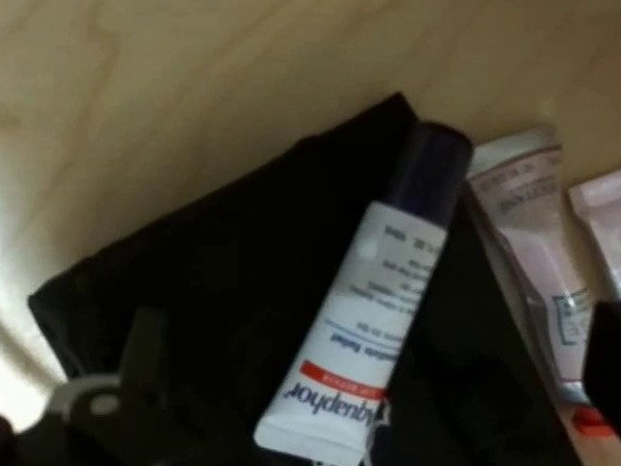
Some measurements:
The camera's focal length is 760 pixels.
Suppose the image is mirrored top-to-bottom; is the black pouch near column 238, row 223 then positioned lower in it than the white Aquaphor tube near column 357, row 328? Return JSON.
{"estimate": "yes"}
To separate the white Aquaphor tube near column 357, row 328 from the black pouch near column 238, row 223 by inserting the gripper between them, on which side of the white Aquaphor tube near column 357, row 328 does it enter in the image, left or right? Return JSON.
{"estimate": "left"}
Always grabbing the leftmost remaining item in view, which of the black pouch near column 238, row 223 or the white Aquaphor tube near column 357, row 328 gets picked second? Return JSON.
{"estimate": "the white Aquaphor tube"}
